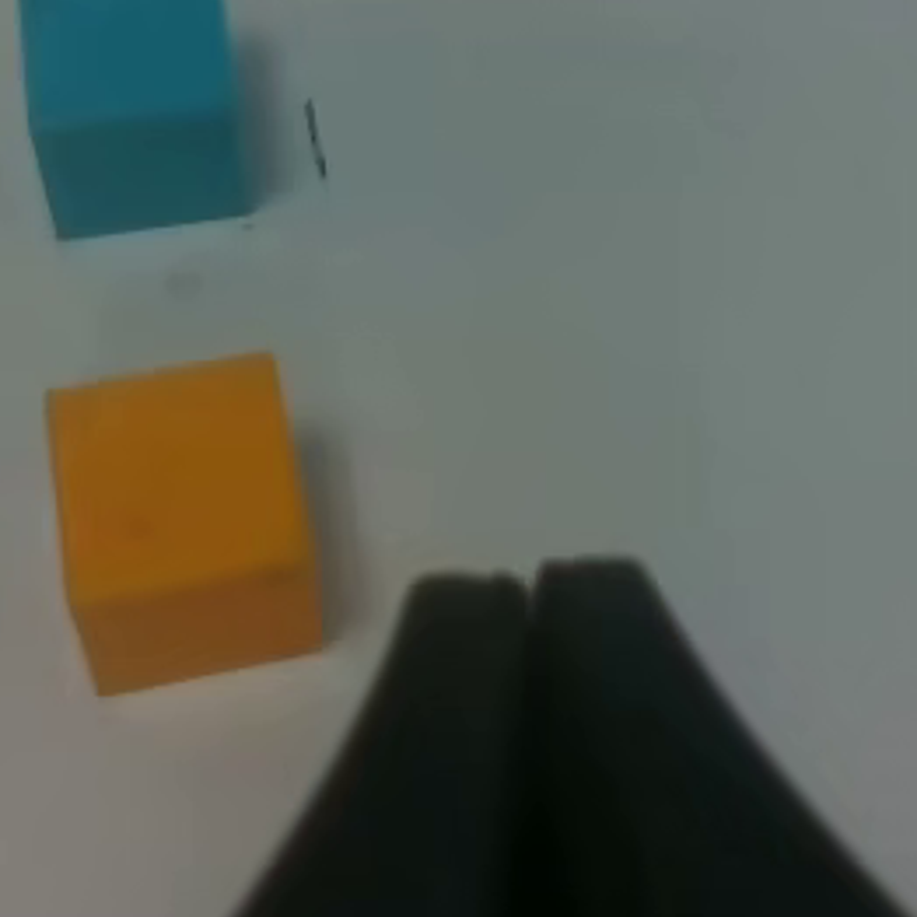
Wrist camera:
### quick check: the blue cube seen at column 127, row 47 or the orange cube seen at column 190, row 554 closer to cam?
orange cube

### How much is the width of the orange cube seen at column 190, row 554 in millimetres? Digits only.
40

